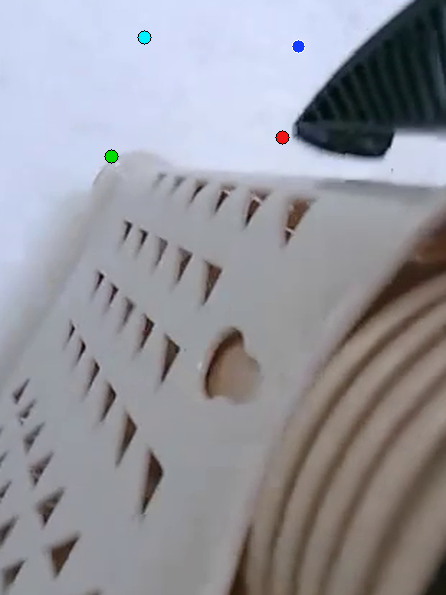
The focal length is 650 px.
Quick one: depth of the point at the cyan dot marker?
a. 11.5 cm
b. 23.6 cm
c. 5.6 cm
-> b
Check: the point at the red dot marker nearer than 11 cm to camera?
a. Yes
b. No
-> b
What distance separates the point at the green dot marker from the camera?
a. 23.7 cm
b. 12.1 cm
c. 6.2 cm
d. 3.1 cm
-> a
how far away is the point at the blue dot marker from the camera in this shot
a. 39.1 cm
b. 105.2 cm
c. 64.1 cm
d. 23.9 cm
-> d
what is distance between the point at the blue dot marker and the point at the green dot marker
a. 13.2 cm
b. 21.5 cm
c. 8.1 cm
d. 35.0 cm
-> c
